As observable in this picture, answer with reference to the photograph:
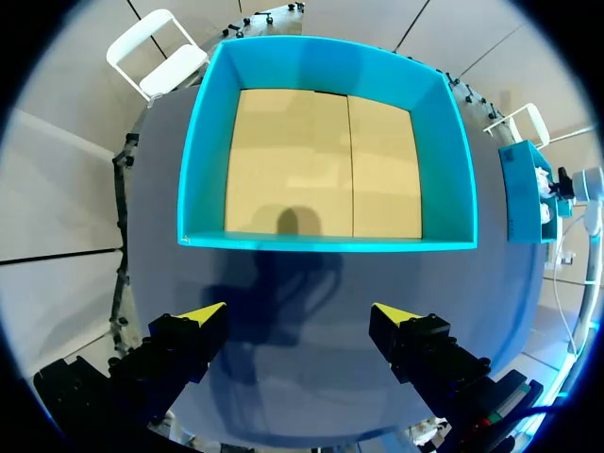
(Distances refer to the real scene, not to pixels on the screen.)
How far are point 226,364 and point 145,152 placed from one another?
47.3 cm

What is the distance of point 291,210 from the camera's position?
0.320 m

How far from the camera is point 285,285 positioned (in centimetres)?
32.3

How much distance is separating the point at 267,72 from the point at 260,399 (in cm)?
65.4

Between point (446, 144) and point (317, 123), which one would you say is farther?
point (317, 123)

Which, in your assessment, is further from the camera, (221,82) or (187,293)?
(187,293)

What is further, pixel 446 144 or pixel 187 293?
pixel 187 293

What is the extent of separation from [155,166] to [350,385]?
2.020 feet

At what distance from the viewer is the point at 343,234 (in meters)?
0.325

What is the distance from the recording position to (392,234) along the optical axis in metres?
0.329

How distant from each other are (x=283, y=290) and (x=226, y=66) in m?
0.379

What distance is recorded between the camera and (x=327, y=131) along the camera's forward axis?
0.323m

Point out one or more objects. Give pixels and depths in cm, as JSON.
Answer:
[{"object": "spare box", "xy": [326, 243], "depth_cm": 18.5}]

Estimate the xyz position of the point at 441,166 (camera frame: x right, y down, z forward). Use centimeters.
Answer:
(24.0, -11.0, 26.6)

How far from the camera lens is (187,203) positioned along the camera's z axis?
182 millimetres

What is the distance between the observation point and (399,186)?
0.331 metres

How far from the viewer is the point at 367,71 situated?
0.246 metres

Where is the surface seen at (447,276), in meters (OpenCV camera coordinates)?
(0.323, 0.099, 0.342)
